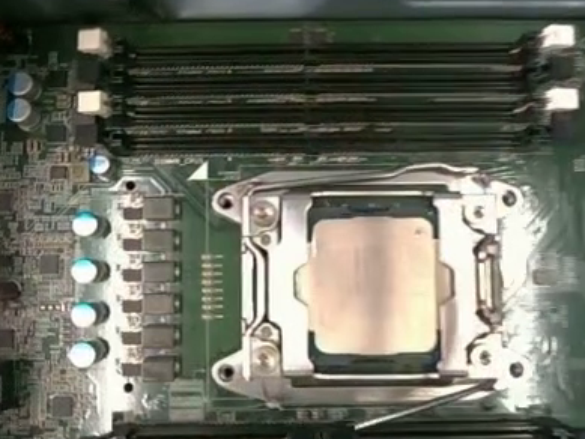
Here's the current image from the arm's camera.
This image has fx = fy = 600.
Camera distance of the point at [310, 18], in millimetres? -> 204
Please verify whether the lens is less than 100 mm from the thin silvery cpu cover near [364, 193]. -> No.
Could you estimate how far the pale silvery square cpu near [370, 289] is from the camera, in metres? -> 0.188
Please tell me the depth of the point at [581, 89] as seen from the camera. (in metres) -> 0.205
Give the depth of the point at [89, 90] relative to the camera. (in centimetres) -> 18.7
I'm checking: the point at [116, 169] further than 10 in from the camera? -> No.
